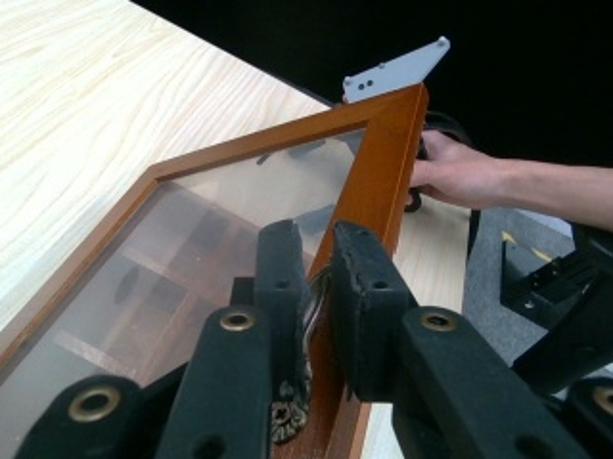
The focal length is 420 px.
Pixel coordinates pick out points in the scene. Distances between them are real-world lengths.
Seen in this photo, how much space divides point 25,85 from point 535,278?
5.313 feet

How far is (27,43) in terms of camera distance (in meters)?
0.401

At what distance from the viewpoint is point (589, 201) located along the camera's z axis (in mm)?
378

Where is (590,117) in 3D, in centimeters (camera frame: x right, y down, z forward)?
(37.8, -15.0, 58.2)

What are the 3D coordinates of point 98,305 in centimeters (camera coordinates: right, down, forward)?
(-12.4, 4.5, 23.7)

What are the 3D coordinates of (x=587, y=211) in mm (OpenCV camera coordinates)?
(244, -16, 381)

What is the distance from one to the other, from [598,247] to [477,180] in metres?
0.123

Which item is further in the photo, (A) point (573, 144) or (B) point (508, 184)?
(A) point (573, 144)

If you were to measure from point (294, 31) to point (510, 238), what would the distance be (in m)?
1.404

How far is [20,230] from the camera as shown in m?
0.289

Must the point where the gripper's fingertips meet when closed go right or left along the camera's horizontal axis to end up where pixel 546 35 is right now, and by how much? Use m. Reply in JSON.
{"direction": "right", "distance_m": 0.295}

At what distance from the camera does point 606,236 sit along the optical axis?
1.287 feet

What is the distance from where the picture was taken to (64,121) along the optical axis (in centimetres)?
36.1

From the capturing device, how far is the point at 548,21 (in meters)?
0.527

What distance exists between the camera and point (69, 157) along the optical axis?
1.121 ft

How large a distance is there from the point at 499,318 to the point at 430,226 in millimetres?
1127

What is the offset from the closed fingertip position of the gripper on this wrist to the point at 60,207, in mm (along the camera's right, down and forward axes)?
(-196, -24, 199)

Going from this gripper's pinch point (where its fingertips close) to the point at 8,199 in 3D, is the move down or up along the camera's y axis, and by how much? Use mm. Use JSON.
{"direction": "up", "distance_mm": 29}

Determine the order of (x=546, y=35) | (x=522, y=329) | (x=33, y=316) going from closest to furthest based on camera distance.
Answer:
(x=33, y=316) → (x=546, y=35) → (x=522, y=329)

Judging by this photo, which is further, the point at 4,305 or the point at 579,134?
the point at 579,134

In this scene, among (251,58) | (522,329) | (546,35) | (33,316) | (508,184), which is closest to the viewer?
(33,316)

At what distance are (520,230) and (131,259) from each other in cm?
180.4

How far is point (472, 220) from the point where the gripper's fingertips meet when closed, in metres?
0.445

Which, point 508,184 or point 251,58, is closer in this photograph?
point 508,184

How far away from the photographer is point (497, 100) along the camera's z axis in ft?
1.981

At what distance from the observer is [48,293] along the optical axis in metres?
0.237

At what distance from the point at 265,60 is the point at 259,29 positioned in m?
0.047
